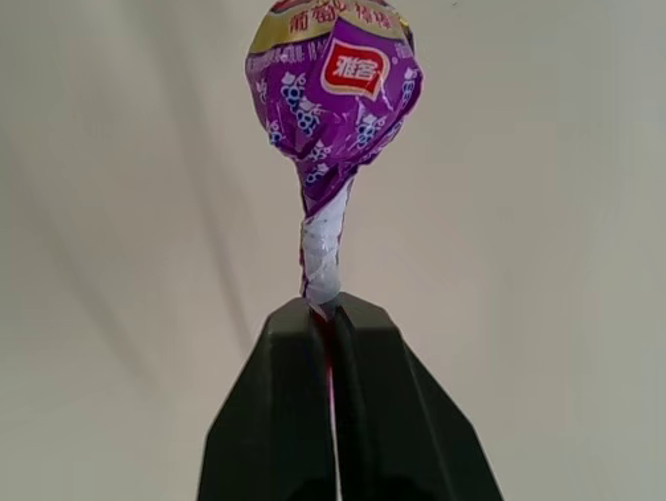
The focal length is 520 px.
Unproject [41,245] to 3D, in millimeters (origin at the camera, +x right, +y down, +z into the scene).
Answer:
(-86, -1, 147)

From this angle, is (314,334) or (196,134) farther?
(196,134)

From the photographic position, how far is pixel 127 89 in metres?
0.15

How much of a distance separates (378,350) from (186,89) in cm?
10.7

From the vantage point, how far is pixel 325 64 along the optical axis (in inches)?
3.39

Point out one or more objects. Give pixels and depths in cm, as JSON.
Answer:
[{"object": "purple lollipop", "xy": [333, 78], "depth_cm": 8.6}]

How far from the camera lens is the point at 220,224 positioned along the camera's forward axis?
155mm

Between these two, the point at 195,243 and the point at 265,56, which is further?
the point at 195,243

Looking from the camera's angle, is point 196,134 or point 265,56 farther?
point 196,134

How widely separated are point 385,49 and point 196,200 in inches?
3.32

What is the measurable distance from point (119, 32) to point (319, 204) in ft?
0.31

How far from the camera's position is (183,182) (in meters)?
0.15

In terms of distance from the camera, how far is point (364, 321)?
83mm

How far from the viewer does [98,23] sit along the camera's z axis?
0.465ft

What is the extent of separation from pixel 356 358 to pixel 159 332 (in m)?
0.10

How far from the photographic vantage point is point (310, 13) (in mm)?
89

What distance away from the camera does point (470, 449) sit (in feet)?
0.22

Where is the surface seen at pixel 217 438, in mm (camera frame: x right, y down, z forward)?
(-15, 24, 66)
